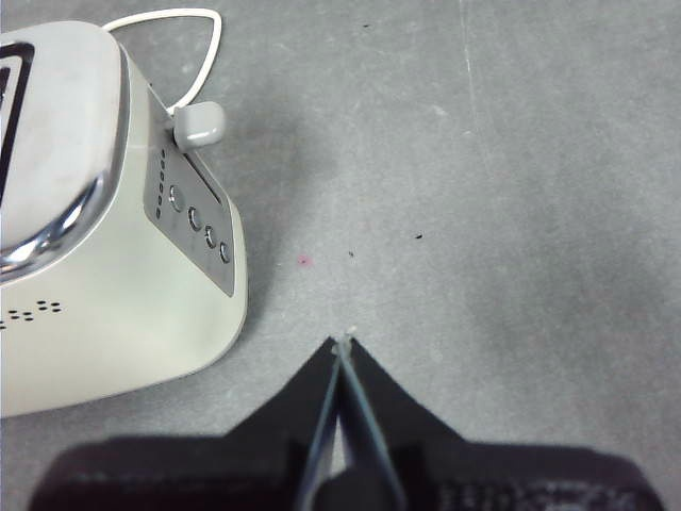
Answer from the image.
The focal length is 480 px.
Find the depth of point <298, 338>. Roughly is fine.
341 mm.
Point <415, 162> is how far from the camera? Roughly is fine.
392 mm.
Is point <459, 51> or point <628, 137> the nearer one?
Point <628, 137>.
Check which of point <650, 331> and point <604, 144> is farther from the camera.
Point <604, 144>.
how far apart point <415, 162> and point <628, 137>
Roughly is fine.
161 mm.
